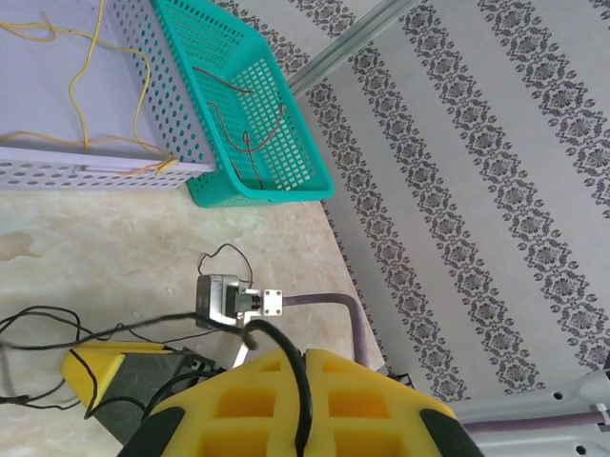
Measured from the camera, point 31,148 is 37.6 centimetres away.
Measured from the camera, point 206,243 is 51.1 centimetres away.
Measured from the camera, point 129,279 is 40.1 centimetres away.
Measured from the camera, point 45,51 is 43.7 centimetres away.
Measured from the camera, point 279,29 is 77.5 centimetres away.
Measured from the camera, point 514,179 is 68.5 centimetres away.
